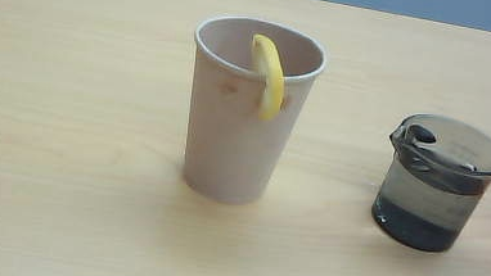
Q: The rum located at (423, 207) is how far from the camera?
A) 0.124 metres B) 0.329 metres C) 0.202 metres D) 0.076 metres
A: B
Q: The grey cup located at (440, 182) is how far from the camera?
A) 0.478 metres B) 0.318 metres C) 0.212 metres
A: B
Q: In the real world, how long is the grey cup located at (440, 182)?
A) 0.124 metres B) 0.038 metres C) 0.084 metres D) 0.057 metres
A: C
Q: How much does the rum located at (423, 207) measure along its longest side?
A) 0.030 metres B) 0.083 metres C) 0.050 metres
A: B
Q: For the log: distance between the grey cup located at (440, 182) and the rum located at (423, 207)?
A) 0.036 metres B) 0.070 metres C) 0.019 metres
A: C
